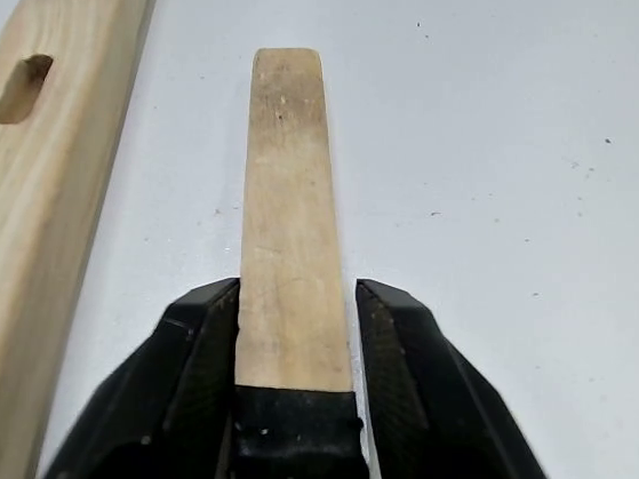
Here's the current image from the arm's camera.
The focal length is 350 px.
Q1. Which object lies further away from the lens, pixel (596, 324) or pixel (196, 366)?
A1. pixel (596, 324)

Q2. How far is the short loose crossbar at (288, 176) from where the picture was taken (centimeters)? No need to be exact. Just the number.
A2. 11

Q3. What's the distance to pixel (613, 412) from the camera position (centimeters)? No need to be exact. Just the number.
A3. 9

Q4. Depth estimate for pixel (357, 119), please. (Unit: centimeters) No need to be exact. Just the number.
A4. 13

Q5. Find the distance between pixel (620, 476) and the camera. (Unit: centimeters) No need to be exact. Just the number.
A5. 8

Q6. distance camera pixel (480, 313)
(Unit: centimeters) No need to be exact. Just the number.
A6. 10

Q7. What's the range from the camera to pixel (70, 135) (centimeters)? No need to be exact. Just the number.
A7. 10

